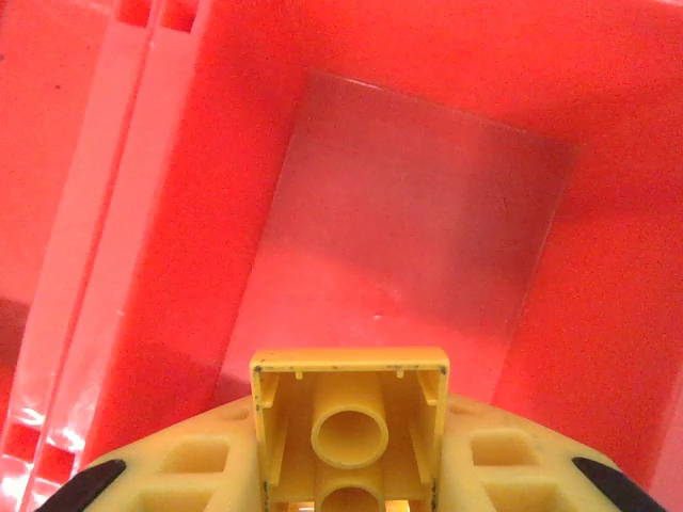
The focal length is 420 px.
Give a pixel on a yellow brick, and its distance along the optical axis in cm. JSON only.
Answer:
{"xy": [351, 428], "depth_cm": 7.4}

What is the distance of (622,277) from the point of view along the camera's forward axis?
10.4 cm

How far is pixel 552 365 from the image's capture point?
122 mm

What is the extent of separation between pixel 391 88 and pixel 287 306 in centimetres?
8.6

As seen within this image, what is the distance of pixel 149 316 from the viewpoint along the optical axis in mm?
87

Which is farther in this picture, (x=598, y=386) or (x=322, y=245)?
(x=322, y=245)

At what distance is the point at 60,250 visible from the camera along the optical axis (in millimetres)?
79

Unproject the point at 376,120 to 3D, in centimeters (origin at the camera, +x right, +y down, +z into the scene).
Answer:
(1.2, -4.8, 14.7)

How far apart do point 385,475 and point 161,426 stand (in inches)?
2.68

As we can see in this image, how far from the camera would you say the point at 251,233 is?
0.139 meters

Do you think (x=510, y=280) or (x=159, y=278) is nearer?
(x=159, y=278)

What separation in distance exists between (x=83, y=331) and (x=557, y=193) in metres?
0.145

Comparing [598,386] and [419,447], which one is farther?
[598,386]

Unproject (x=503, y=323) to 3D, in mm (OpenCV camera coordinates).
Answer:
(57, 24, 148)

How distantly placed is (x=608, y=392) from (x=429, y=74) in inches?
3.88

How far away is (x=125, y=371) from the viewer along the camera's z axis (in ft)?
0.274

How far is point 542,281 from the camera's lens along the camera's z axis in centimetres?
14.1

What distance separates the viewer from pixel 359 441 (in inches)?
2.83
